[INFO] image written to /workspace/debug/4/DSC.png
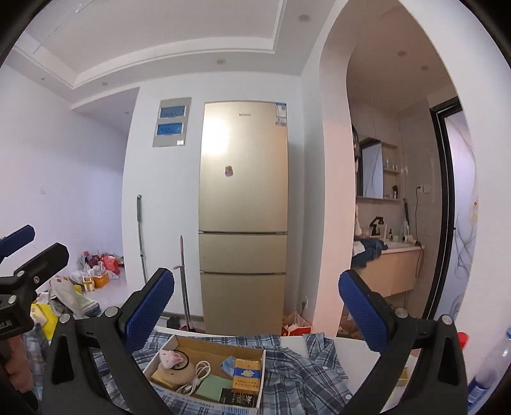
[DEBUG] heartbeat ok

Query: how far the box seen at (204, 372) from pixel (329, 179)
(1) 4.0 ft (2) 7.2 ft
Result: (1) 4.0 ft
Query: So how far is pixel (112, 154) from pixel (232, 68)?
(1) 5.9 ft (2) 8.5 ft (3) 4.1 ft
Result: (2) 8.5 ft
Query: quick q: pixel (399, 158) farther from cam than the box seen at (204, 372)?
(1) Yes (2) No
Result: (1) Yes
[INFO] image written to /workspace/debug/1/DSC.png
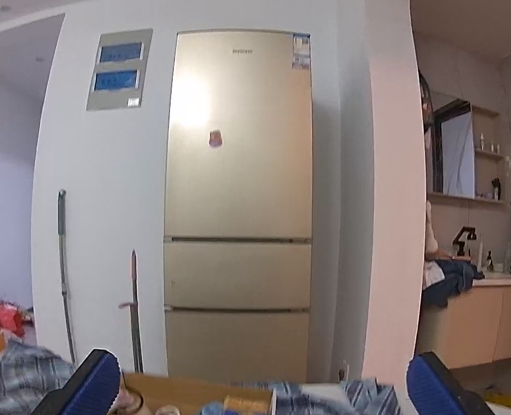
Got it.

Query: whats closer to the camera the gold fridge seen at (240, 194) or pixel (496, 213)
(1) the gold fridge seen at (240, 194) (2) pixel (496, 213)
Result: (1) the gold fridge seen at (240, 194)
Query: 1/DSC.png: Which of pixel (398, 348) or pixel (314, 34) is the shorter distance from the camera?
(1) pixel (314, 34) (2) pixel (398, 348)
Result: (2) pixel (398, 348)
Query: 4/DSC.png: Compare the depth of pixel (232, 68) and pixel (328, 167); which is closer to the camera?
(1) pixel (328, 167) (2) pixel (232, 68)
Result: (1) pixel (328, 167)
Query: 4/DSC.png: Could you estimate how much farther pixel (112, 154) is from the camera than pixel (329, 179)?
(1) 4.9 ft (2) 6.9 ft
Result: (1) 4.9 ft
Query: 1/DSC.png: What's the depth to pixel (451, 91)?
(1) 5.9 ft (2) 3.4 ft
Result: (1) 5.9 ft
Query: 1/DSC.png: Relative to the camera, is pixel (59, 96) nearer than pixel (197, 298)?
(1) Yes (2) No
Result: (2) No
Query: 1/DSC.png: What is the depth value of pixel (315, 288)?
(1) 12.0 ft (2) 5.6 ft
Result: (2) 5.6 ft
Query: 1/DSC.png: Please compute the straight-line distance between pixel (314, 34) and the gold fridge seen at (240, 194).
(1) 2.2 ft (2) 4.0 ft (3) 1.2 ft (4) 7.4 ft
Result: (2) 4.0 ft
